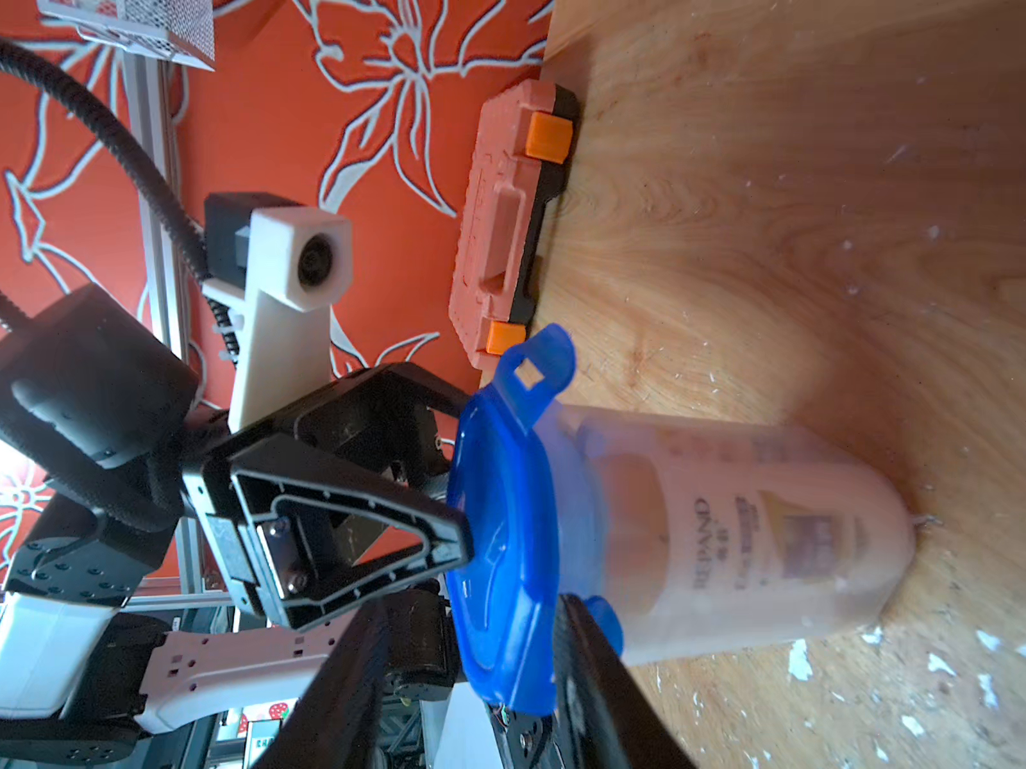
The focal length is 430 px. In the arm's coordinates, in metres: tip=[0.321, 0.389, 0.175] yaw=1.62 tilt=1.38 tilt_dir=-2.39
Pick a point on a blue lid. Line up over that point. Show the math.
Blue lid: pixel (504, 591)
Spot straight below the gripper: (955, 609)
Gap right in the picture ≈ -0.021 m
Gap up in the picture ≈ 0.005 m
Picture right, in the arm's axes = (cos(yaw), sin(yaw)) = (cos(1.62), sin(1.62)) = (-0.049, 0.999)
Picture up, in the arm's axes = (-sin(yaw), cos(yaw)) = (-0.999, -0.049)
Move = gap right × picture right + gap up × picture up = -0.021 × (-0.049, 0.999) + 0.005 × (-0.999, -0.049) = (-0.004, -0.021) m
Goal = tip + move = (0.321, 0.389) + (-0.004, -0.021) = (0.317, 0.368) m
Distance to move = √((-0.004)² + (-0.021)²) = 0.021 m
Already lined up (within 0.02 m)? 0.021 ≥ 0.02, so no
